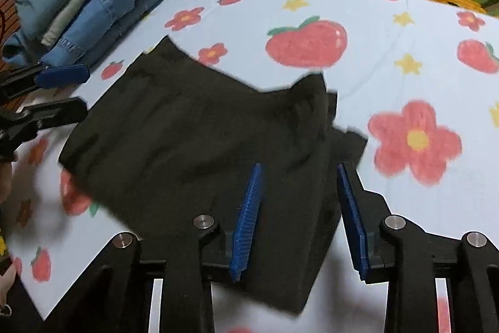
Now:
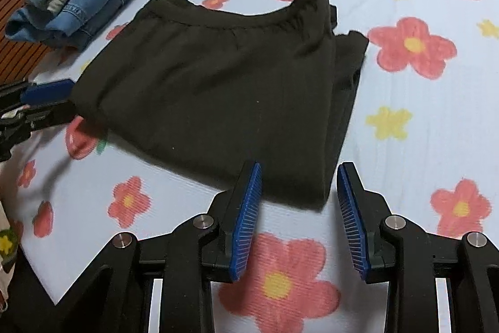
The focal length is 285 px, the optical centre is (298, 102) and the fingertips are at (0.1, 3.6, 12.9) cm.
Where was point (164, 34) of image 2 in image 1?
[154, 99]
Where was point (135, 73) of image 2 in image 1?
[124, 144]
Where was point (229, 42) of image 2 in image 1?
[220, 125]
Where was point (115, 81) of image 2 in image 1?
[104, 148]
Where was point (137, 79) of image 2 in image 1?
[124, 150]
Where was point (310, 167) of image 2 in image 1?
[288, 290]
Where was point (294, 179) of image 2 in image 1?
[273, 295]
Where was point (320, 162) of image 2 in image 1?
[297, 289]
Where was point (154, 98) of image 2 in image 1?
[140, 178]
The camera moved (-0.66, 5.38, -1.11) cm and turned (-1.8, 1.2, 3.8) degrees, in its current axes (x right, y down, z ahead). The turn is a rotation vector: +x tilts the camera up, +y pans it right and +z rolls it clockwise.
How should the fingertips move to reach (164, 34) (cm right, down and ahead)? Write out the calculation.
In image 1: (154, 99)
Lens distortion: too large to triangulate
Depth ≈ 21.6 cm
Right of the camera ≈ -11.4 cm
Down from the camera ≈ -5.8 cm
Offset = (right, down, depth) - fingertips = (-11.4, -5.8, 21.6) - (0.1, 3.6, 12.9) = (-11.5, -9.4, 8.7) cm
Between the fingers? no
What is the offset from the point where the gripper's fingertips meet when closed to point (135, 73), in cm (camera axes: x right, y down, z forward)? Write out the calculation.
In image 1: (124, 144)
Lens distortion: too large to triangulate
Depth ≈ 19.1 cm
Right of the camera ≈ -12.5 cm
Down from the camera ≈ -2.2 cm
Offset = (right, down, depth) - fingertips = (-12.5, -2.2, 19.1) - (0.1, 3.6, 12.9) = (-12.6, -5.8, 6.2) cm
Between the fingers? no
